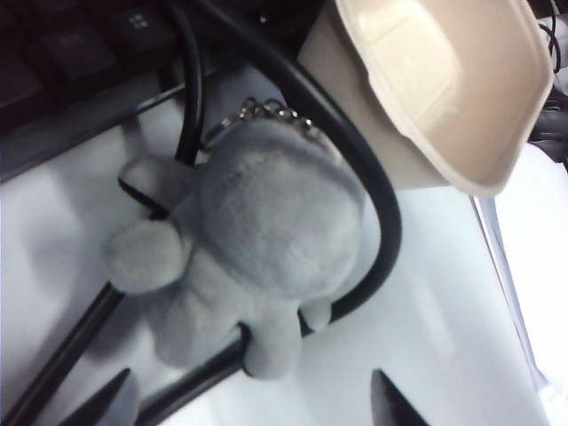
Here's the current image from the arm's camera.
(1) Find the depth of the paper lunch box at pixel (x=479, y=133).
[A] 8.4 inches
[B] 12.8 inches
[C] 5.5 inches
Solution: [A] 8.4 inches
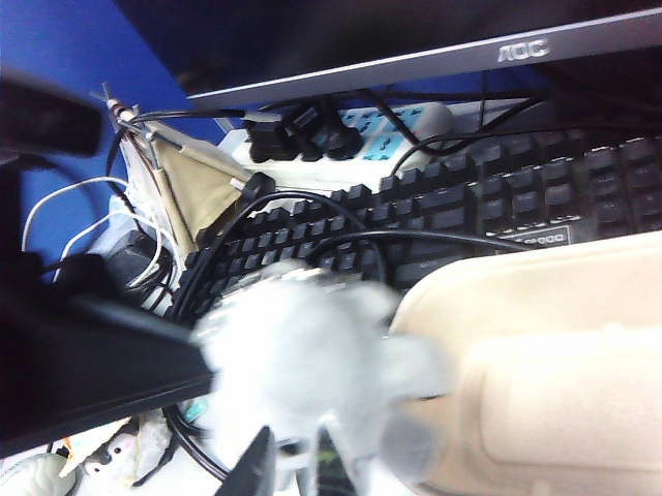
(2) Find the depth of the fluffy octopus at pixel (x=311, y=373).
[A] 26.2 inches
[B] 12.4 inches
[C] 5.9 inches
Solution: [C] 5.9 inches
